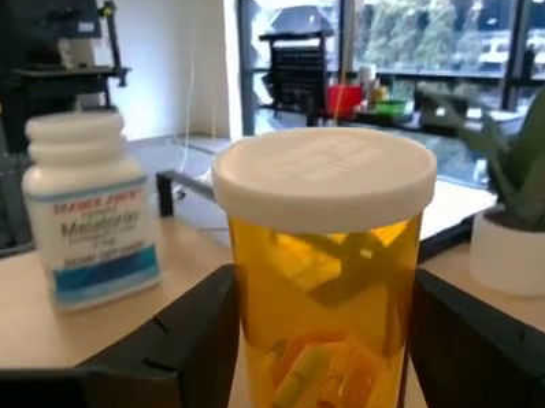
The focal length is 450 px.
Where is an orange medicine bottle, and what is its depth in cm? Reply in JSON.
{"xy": [325, 188], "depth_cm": 8.5}
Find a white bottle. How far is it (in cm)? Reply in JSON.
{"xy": [84, 182], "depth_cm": 18.7}
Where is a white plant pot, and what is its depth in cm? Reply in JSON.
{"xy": [516, 258], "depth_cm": 46.9}
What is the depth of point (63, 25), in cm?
264.4
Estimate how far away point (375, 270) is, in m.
0.09
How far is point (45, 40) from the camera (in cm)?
260.9
